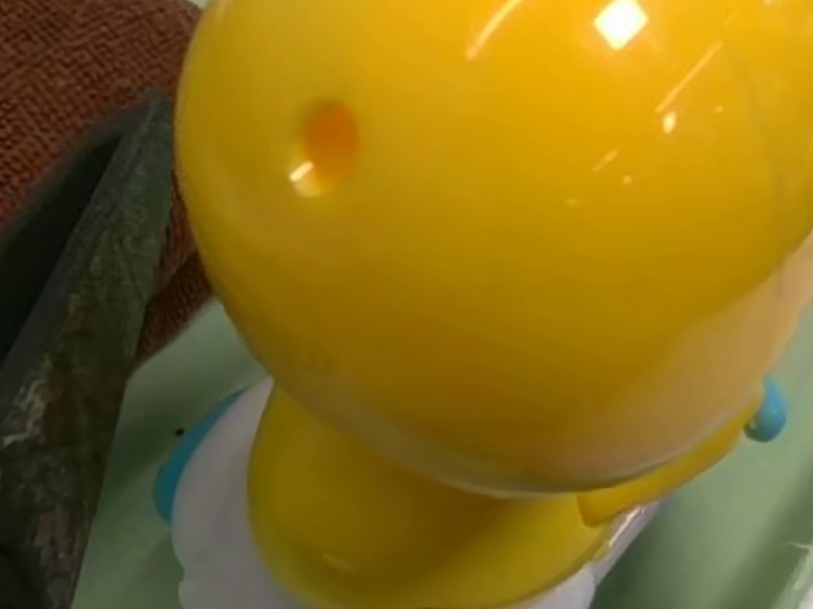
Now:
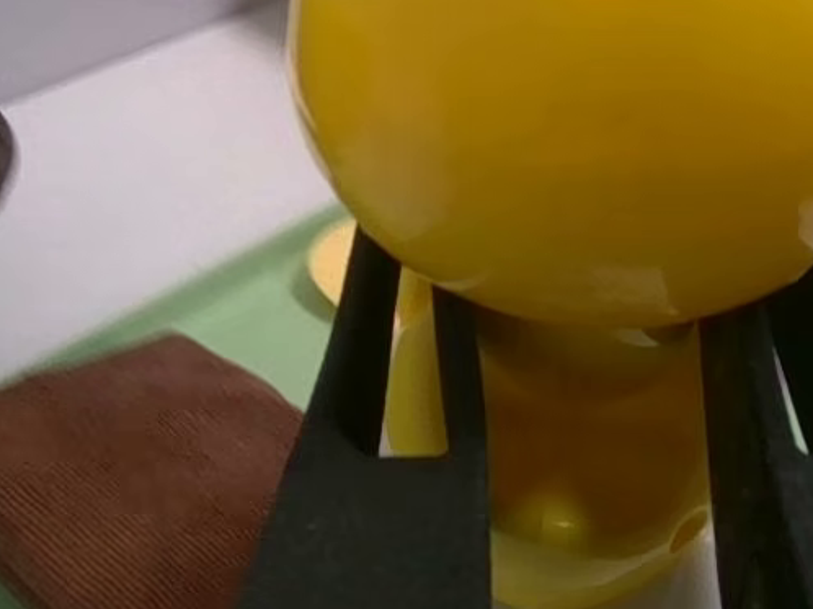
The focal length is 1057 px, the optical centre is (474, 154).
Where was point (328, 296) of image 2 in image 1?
out of view
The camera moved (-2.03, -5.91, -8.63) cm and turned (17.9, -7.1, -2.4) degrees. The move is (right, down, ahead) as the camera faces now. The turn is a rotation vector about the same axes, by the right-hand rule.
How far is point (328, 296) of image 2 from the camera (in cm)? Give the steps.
In image 1: out of view, so can't triangulate
Depth by eye ≈ 36.3 cm
